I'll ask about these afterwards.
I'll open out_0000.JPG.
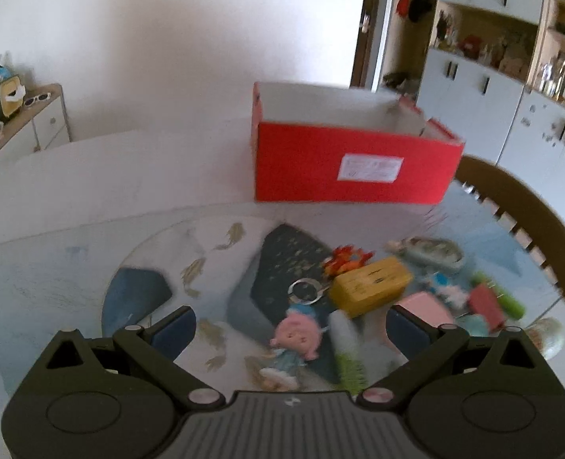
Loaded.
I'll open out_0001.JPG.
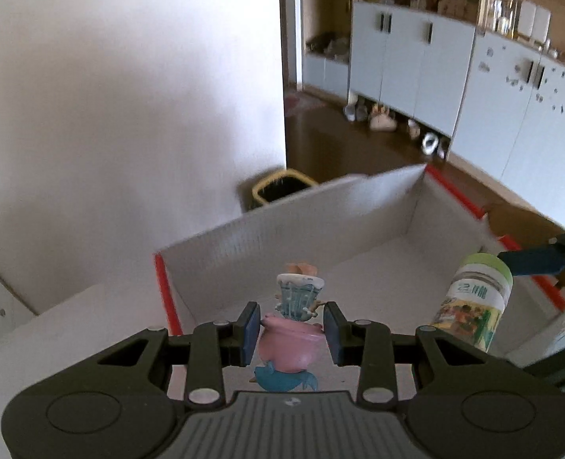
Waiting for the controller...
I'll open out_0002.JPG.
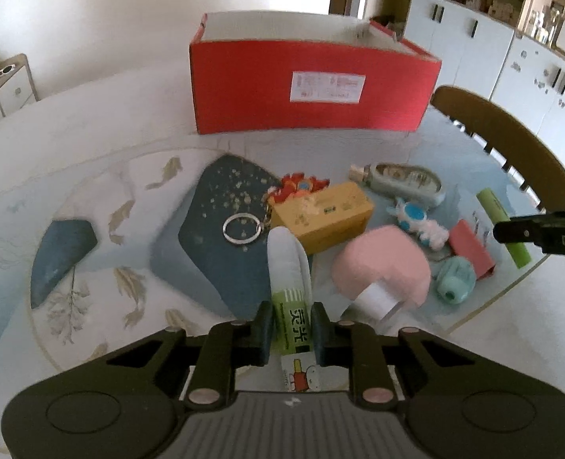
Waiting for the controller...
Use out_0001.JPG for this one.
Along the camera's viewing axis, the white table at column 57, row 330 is 0.272 meters out.
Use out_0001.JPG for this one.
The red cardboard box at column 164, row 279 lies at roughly 0.197 meters from the camera.
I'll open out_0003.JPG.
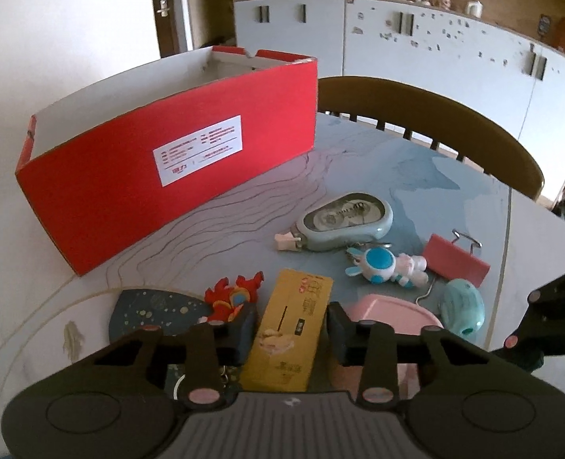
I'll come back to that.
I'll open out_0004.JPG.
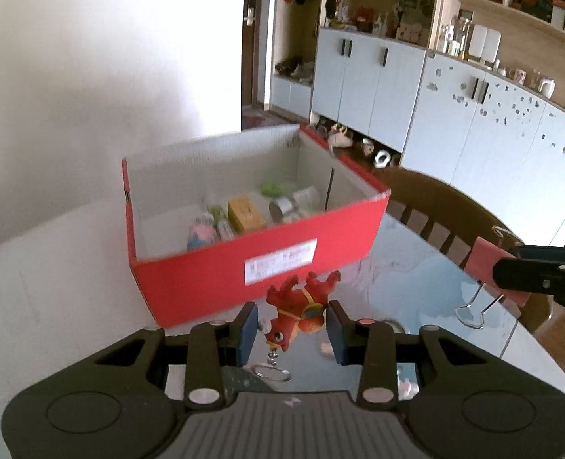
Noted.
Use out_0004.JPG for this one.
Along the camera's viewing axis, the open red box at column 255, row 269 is 0.291 meters out.
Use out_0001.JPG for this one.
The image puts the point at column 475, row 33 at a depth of 1.149 meters.
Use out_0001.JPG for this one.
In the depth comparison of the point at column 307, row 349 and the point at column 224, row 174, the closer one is the point at column 307, row 349.
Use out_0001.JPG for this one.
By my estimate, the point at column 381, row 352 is 0.078 meters from the camera.
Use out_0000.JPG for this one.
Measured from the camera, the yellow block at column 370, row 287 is 0.243 meters away.
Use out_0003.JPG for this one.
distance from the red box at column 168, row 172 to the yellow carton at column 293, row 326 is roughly 0.156 meters
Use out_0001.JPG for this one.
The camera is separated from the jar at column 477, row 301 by 0.141 meters.
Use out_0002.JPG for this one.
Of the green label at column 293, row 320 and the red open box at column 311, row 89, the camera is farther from the red open box.
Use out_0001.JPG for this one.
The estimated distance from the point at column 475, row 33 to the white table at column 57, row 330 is 2.063 meters.
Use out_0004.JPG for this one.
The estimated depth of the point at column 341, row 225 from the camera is 0.310 meters.
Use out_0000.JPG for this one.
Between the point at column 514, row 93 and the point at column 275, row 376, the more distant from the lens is the point at column 514, row 93.
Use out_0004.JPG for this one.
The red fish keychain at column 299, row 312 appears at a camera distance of 0.145 meters.
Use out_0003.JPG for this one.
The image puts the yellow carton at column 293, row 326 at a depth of 0.139 meters.
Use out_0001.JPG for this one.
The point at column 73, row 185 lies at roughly 0.776 meters from the camera.
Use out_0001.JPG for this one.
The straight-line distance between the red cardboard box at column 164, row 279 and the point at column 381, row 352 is 0.164 meters.
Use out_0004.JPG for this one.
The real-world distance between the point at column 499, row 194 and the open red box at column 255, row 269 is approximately 1.846 meters.
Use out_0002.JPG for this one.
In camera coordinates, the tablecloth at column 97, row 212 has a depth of 0.234 meters.
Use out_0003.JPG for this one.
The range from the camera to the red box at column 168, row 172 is 0.220 meters.
